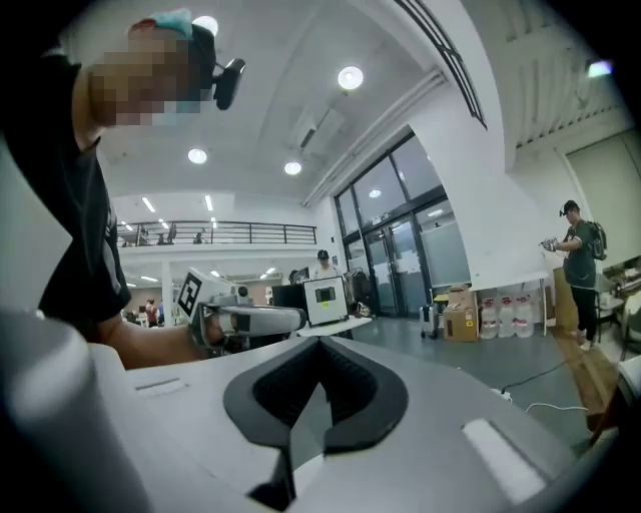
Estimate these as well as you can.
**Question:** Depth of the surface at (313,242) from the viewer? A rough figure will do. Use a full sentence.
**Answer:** From the lens, the surface at (313,242) is about 642 centimetres away.

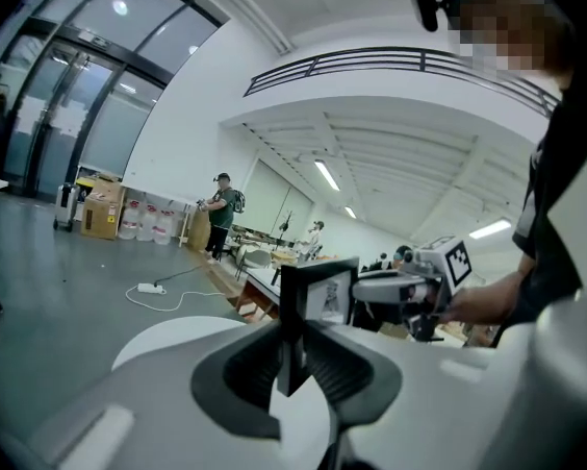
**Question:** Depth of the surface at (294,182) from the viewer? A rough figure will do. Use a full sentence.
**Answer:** From the lens, the surface at (294,182) is about 505 centimetres away.

